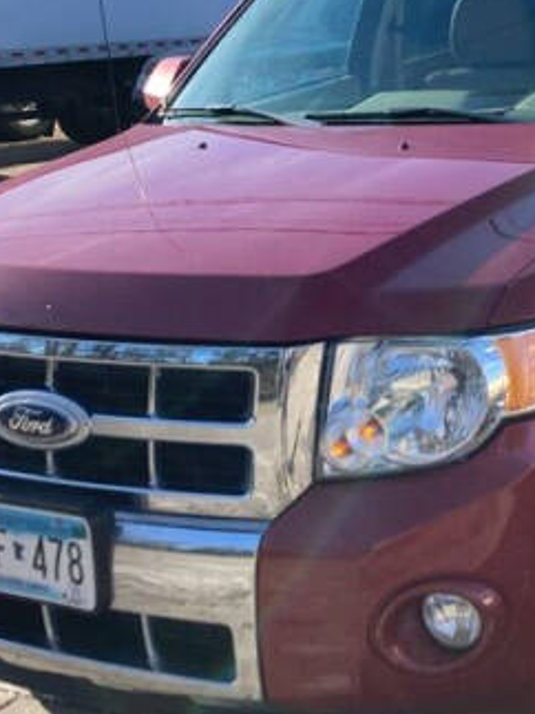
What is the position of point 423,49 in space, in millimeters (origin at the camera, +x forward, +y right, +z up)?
(3913, 413, 818)

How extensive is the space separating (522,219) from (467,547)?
64cm

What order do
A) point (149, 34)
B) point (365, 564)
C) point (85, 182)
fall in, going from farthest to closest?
point (149, 34) → point (85, 182) → point (365, 564)

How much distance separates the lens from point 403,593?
2.49 metres

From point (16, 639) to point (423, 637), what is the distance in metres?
0.80

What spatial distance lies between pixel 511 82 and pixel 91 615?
5.64 ft

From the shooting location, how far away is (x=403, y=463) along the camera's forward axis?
250 centimetres

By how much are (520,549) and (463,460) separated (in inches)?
7.0

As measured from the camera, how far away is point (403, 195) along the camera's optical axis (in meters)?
2.88

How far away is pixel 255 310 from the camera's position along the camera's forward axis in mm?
2531

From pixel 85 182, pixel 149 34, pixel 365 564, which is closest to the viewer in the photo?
pixel 365 564

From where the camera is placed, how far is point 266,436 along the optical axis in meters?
2.51

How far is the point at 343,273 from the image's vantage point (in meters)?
2.55

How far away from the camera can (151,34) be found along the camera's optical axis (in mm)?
16153

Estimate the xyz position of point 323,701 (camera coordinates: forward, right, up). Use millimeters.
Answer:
(2575, 98, -582)

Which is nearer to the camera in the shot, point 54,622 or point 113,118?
point 54,622

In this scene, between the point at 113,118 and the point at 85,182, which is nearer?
the point at 85,182

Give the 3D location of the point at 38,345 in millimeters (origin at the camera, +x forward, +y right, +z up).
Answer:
(2731, -408, 22)

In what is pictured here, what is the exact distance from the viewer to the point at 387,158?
126 inches

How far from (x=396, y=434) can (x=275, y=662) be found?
0.43 metres

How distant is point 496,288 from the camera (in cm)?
252

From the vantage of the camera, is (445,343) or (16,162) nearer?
(445,343)

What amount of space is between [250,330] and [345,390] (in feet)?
0.62
